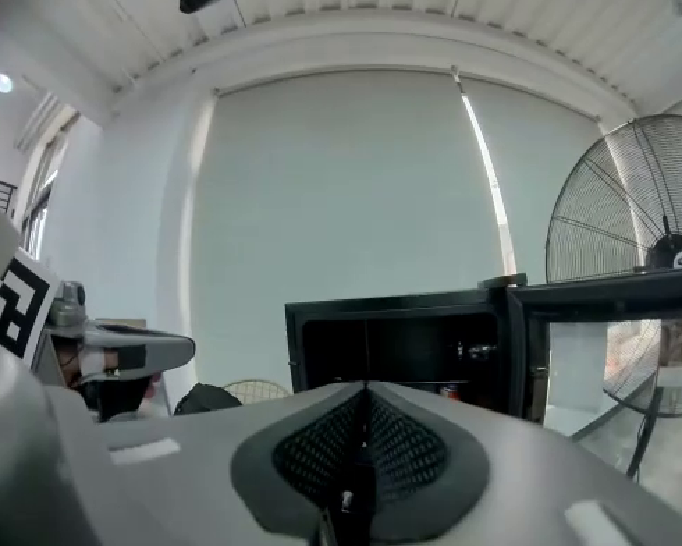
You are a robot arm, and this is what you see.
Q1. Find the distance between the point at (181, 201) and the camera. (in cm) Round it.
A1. 109 cm

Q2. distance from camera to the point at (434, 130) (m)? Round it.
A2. 1.01 m

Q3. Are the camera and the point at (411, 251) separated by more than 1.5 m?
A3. No

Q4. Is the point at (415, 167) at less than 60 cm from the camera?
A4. No

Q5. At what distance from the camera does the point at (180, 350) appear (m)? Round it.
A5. 0.17 m

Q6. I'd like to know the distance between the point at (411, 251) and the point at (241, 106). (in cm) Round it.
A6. 149 cm

